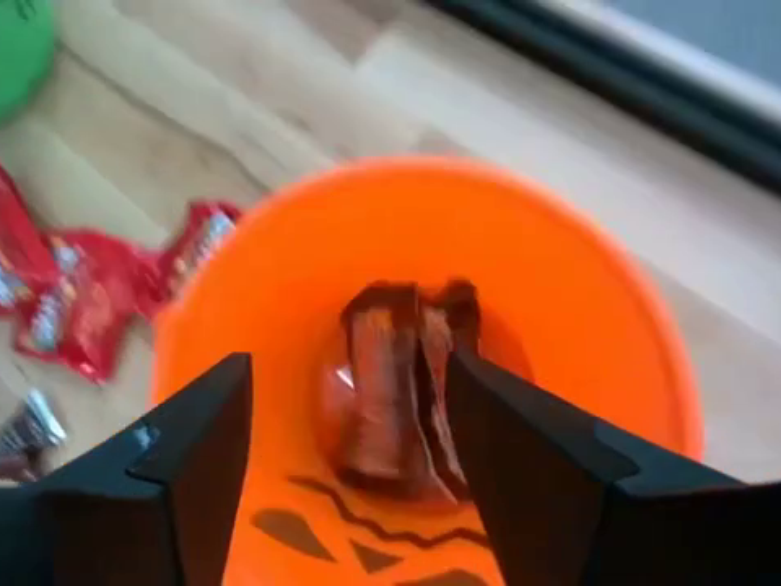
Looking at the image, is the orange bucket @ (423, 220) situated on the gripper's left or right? Hmm, right.
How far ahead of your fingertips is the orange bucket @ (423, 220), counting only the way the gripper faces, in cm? That'd be 8.0 cm.
